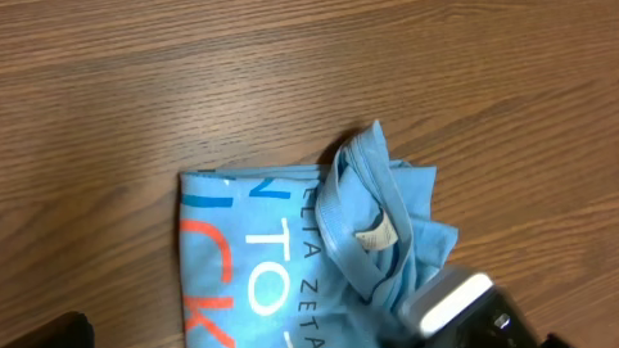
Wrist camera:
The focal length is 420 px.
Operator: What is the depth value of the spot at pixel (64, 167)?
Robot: Approximately 11.0 inches.
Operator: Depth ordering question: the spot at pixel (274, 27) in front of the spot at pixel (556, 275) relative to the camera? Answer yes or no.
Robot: Yes.
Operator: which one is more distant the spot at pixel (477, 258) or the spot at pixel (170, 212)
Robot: The spot at pixel (477, 258).
